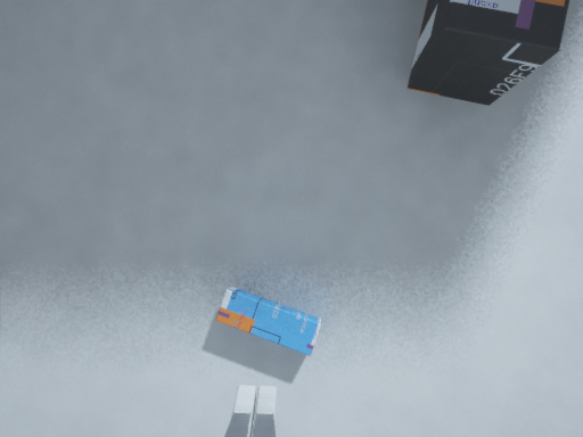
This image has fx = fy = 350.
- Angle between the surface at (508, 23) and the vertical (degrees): 90 degrees
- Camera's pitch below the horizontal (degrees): 85 degrees
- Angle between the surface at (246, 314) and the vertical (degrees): 90 degrees
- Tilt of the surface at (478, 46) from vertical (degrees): 0 degrees
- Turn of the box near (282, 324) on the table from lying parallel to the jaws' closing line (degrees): 17 degrees
